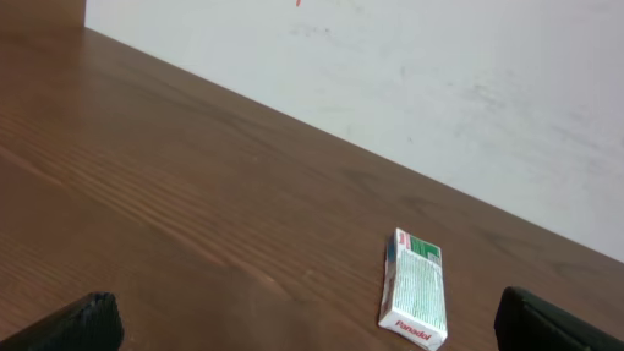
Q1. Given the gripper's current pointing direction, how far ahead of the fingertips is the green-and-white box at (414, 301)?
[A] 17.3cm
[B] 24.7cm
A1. [A] 17.3cm

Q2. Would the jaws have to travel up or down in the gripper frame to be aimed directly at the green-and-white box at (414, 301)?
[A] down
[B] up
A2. [A] down

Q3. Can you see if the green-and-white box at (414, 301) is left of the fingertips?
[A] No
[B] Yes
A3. [A] No

